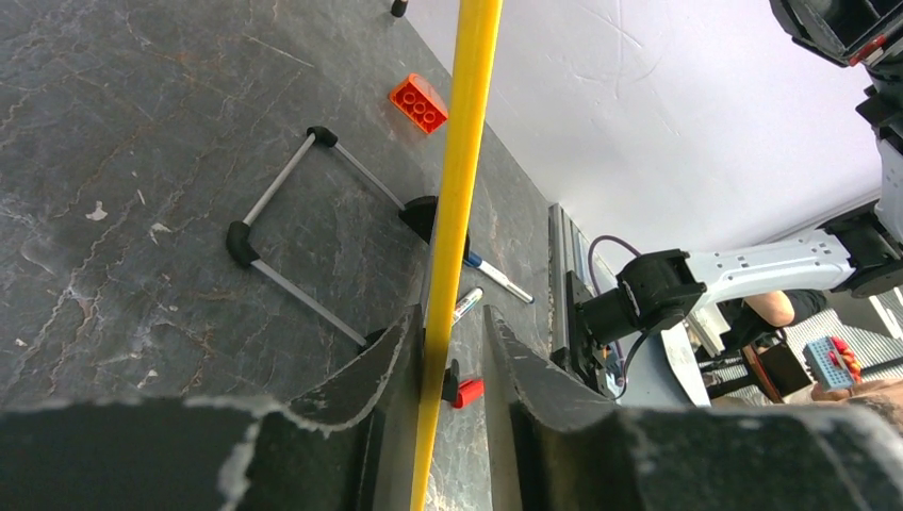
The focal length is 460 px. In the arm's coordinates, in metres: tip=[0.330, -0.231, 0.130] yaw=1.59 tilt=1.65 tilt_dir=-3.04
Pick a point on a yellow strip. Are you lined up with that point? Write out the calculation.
Yellow strip: at (465, 101)
Where the gripper would land if lowered vertically: (257, 435)
Offset right in the image ≈ -0.053 m (measured parallel to the ground, though from here the point appears right of the landing spot)
Offset up in the image ≈ -0.010 m (measured parallel to the ground, though from here the point appears above the landing spot)
Image right, in the arm's axes = (cos(yaw), sin(yaw)) = (cos(1.59), sin(1.59)) = (-0.019, 1.000)
Image up, in the arm's axes = (-sin(yaw), cos(yaw)) = (-1.000, -0.019)
Move = offset right * image right + offset up * image up = -0.053 * (-0.019, 1.000) + (-0.010) * (-1.000, -0.019) = (0.011, -0.053) m
Goal = tip + move = (0.330, -0.231) + (0.011, -0.053) = (0.341, -0.284) m
Length of the move = sqrt(0.011^2 + (-0.053)^2) = 0.054 m
Lined up (within 0.02 m)? 0.054 >= 0.02, so no
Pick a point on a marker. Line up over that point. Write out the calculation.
Marker: at (469, 297)
Where the gripper would land if lowered vertically: (257, 435)
Offset right in the image ≈ 0.144 m
Offset up in the image ≈ 0.174 m
Image right, in the arm's axes = (cos(yaw), sin(yaw)) = (cos(1.59), sin(1.59)) = (-0.019, 1.000)
Image up, in the arm's axes = (-sin(yaw), cos(yaw)) = (-1.000, -0.019)
Move = offset right * image right + offset up * image up = 0.144 * (-0.019, 1.000) + 0.174 * (-1.000, -0.019) = (-0.177, 0.141) m
Goal = tip + move = (0.330, -0.231) + (-0.177, 0.141) = (0.153, -0.090) m
Length of the move = sqrt((-0.177)^2 + 0.141^2) = 0.226 m
Lined up to begin with (within 0.02 m)? 0.226 >= 0.02, so no
